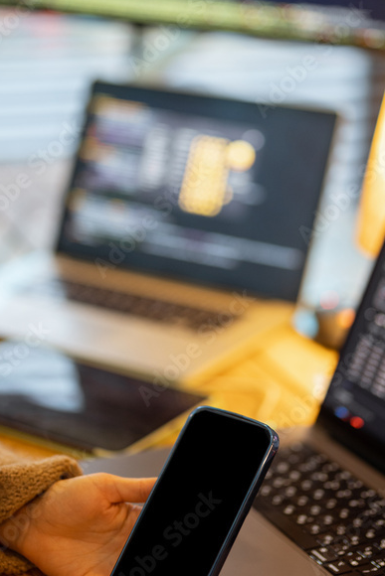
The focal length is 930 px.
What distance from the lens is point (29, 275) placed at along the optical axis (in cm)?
141

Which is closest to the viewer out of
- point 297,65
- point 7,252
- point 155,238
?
point 155,238

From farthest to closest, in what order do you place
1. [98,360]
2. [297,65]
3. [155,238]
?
[297,65] → [155,238] → [98,360]

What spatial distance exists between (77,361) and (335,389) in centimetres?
35

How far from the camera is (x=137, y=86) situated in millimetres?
1437

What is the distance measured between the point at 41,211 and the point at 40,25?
0.43 m

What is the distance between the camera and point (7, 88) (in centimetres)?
213

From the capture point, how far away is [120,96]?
145 centimetres

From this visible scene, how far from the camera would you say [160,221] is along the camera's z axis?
1.43m

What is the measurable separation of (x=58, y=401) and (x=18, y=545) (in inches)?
11.1

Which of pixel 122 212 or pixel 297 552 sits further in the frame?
pixel 122 212

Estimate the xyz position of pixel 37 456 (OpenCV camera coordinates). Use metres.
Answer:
(-0.16, 0.18, 1.00)

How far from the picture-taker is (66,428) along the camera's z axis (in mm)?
1029

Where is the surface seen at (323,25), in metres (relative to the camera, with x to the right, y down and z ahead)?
(0.20, -0.39, 1.36)

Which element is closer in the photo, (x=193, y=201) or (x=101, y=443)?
(x=101, y=443)

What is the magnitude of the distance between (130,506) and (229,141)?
26.9 inches

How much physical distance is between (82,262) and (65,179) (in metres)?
0.15

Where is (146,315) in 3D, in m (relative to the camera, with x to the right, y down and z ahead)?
(-0.06, 0.04, 1.31)

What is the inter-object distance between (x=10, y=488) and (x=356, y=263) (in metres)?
1.21

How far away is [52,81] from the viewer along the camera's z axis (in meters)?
2.12

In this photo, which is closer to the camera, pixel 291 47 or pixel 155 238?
pixel 155 238

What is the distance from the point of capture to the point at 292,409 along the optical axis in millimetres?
1102

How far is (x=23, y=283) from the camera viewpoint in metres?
1.39
